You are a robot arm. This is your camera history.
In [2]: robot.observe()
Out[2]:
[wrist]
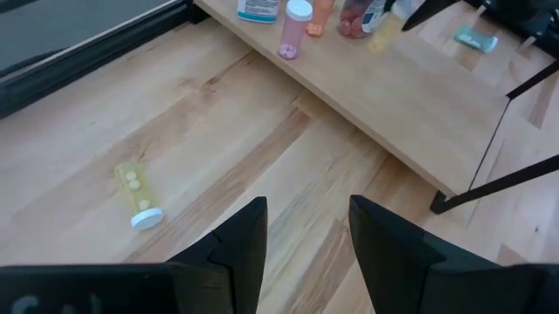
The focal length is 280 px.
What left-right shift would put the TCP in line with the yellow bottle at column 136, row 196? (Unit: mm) Left by 150 mm.
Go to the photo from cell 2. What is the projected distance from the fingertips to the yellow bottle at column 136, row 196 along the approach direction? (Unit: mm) 144 mm.
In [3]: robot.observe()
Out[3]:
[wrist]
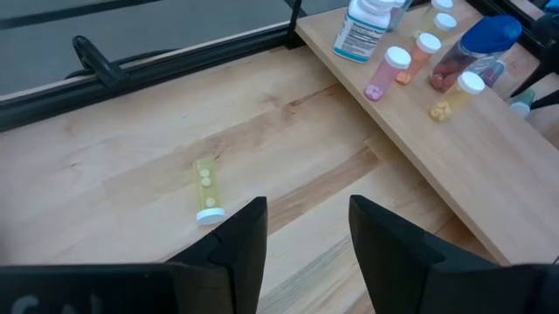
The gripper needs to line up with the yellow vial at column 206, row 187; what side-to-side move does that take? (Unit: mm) Left by 89 mm.
